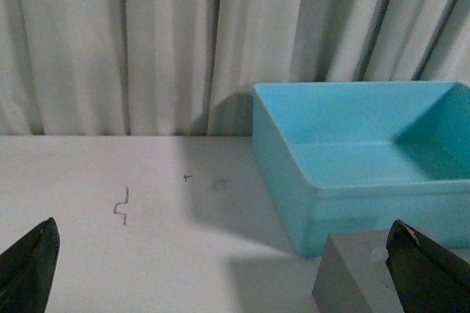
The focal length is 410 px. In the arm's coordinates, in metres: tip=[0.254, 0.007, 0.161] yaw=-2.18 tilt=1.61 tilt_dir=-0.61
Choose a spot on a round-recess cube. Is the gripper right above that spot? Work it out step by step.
Round-recess cube: pixel (361, 307)
Where the gripper would land: below the picture
Error right in the picture: about 0.135 m
Error up in the picture: about 0.126 m
Picture right, in the arm's axes = (cos(yaw), sin(yaw)) = (cos(-2.18), sin(-2.18)) = (-0.572, -0.820)
Picture up, in the arm's axes = (-sin(yaw), cos(yaw)) = (0.820, -0.572)
Move = error right * picture right + error up * picture up = 0.135 * (-0.572, -0.820) + 0.126 * (0.820, -0.572) = (0.026, -0.183) m
Goal = tip + move = (0.254, 0.007) + (0.026, -0.183) = (0.280, -0.176) m
Distance to move = sqrt(0.026^2 + (-0.183)^2) = 0.185 m
Lined up (within 0.02 m)? 0.185 >= 0.02, so no
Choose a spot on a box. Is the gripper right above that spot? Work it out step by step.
Box: pixel (315, 189)
Where the gripper would land: below the picture
Error right in the picture: about 0.126 m
Error up in the picture: about 0.229 m
Picture right, in the arm's axes = (cos(yaw), sin(yaw)) = (cos(-2.18), sin(-2.18)) = (-0.572, -0.820)
Picture up, in the arm's axes = (-sin(yaw), cos(yaw)) = (0.820, -0.572)
Move = error right * picture right + error up * picture up = 0.126 * (-0.572, -0.820) + 0.229 * (0.820, -0.572) = (0.116, -0.234) m
Goal = tip + move = (0.254, 0.007) + (0.116, -0.234) = (0.370, -0.227) m
Distance to move = sqrt(0.116^2 + (-0.234)^2) = 0.261 m
Lined up (within 0.02 m)? 0.261 >= 0.02, so no
